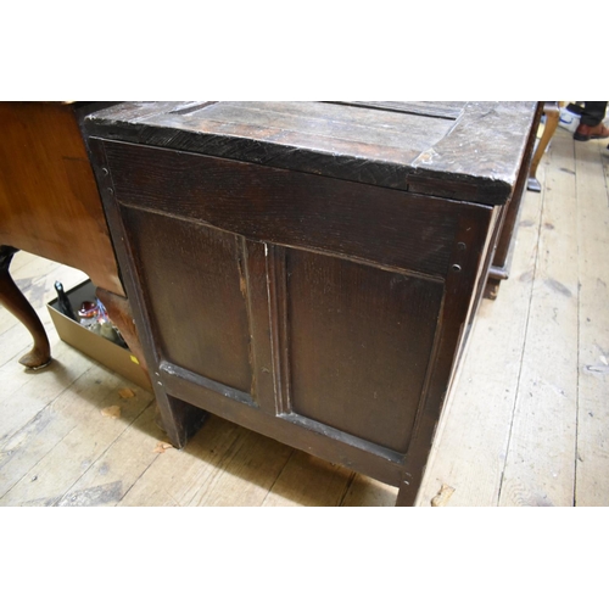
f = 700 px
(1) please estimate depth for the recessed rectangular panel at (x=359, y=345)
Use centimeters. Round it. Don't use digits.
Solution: one hundred two centimetres
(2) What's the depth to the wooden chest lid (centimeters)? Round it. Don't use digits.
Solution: ninety centimetres
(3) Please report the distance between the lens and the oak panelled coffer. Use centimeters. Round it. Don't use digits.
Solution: ninety-seven centimetres
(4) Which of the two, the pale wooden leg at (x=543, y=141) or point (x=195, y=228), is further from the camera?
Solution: the pale wooden leg at (x=543, y=141)
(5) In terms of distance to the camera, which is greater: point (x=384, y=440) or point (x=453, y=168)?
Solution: point (x=384, y=440)
